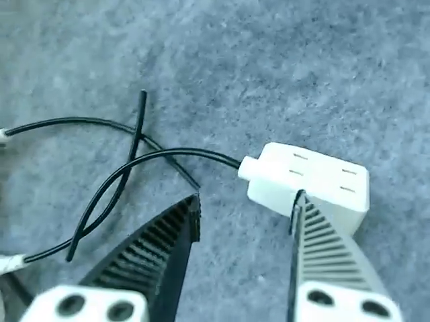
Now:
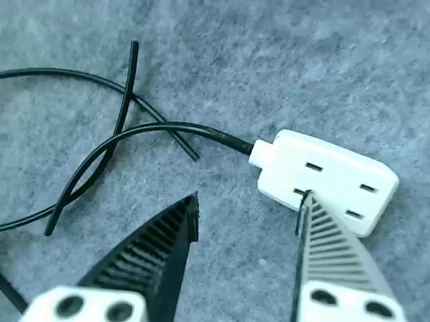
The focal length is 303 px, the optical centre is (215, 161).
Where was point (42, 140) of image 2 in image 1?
[67, 178]
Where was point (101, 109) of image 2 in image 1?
[116, 149]
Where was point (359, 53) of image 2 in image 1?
[332, 88]
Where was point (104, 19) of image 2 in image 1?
[116, 74]
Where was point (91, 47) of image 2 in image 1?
[106, 98]
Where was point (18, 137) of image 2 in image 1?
[47, 176]
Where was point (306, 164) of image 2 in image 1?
moved
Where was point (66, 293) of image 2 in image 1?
on the gripper
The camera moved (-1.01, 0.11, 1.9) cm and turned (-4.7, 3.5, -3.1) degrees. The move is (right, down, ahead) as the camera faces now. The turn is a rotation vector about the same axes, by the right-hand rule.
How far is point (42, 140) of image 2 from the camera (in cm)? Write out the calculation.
Match in image 1: (67, 178)
Lens distortion: small
Corrected for the turn = (67, 178) rotated by (4.7, -3.5, 3.1) degrees = (43, 144)
Parallax in y = 144 − 140 = 4 px, too small to triangulate
Estimated depth ≈ 15.3 cm
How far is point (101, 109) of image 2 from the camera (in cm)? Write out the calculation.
Match in image 1: (116, 149)
Lens distortion: small
Corrected for the turn = (116, 149) rotated by (4.7, -3.5, 3.1) degrees = (96, 117)
Parallax in y = 117 − 109 = 8 px, too small to triangulate
Estimated depth ≈ 14.5 cm
